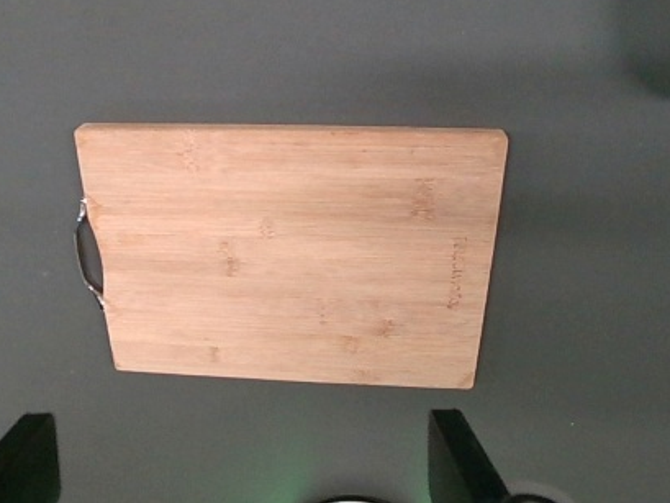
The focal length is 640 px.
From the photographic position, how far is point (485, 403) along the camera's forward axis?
60.6 centimetres

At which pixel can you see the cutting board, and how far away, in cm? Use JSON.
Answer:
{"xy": [294, 256], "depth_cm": 52.5}

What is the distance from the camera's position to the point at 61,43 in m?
0.455

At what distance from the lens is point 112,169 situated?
49.2 cm

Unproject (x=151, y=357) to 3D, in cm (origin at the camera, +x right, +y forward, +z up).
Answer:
(-17.0, 58.2, -9.8)

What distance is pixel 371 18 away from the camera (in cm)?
44.4

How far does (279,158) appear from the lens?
0.483 m

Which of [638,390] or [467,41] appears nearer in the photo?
[467,41]

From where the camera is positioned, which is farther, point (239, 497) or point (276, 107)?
point (239, 497)

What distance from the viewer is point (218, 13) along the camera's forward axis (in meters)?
0.443

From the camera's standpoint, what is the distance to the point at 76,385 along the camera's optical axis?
61.4 centimetres

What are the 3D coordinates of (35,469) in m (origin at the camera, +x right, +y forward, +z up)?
(-0.065, 0.136, -0.047)

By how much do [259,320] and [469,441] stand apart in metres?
0.432

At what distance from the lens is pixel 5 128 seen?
489 mm

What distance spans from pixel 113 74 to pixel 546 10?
0.317 m

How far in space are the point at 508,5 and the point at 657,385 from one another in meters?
0.364

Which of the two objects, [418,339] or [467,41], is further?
[418,339]

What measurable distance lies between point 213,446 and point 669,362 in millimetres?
428
